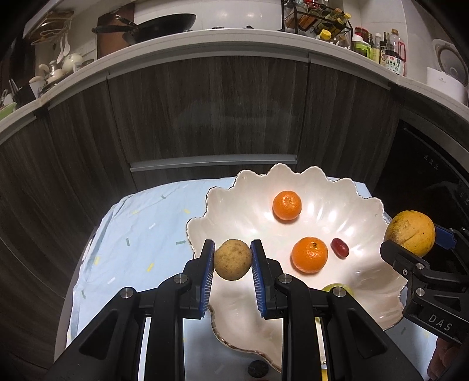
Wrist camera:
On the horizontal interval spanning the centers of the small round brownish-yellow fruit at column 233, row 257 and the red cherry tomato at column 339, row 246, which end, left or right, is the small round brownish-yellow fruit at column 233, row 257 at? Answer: Left.
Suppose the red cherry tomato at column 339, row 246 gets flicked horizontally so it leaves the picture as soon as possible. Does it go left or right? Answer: Right.
